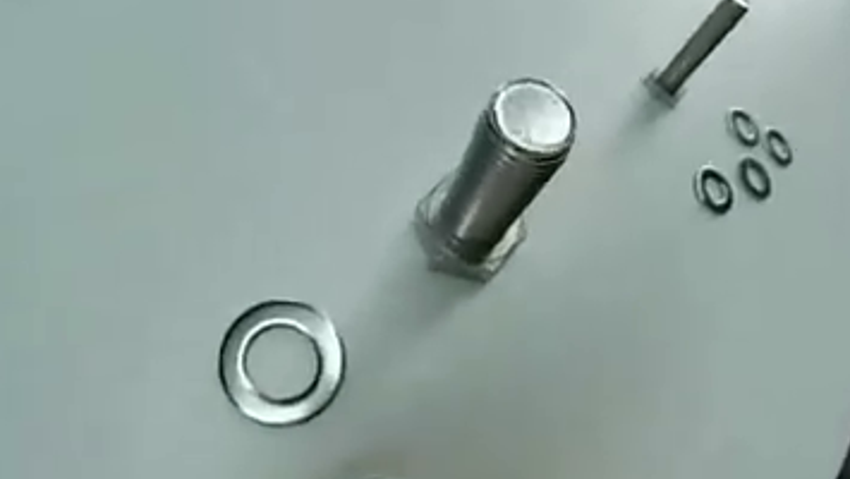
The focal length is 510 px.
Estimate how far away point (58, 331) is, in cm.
14.5
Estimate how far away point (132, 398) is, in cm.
14.2
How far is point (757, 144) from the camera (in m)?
0.17
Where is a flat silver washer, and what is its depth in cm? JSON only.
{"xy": [281, 365], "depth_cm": 14.5}
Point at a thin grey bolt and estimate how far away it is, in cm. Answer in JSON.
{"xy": [690, 49], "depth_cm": 13.8}
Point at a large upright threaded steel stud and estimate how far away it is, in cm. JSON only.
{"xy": [499, 176], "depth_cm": 9.7}
